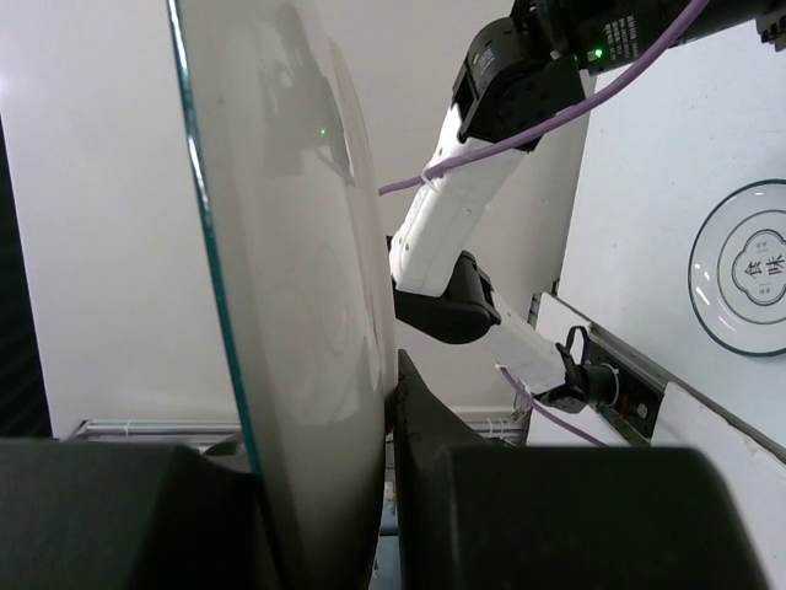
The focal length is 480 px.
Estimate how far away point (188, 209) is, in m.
0.883
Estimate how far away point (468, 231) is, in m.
0.432
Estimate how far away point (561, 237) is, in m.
1.012
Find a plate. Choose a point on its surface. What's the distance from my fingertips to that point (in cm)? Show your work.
Where the fingertips would meet: pixel (372, 356), depth ≈ 14.9 cm
Plate: pixel (738, 257), depth ≈ 53.1 cm
Forward = object depth - fingertip depth = 53.1 - 14.9 = 38.2 cm
Right of the fingertips ≈ 39.2 cm
Down from the fingertips ≈ -6.7 cm
Distance = √(forward² + right² + down²) = √(38.2² + 39.2² + (-6.7)²) = 55.1 cm
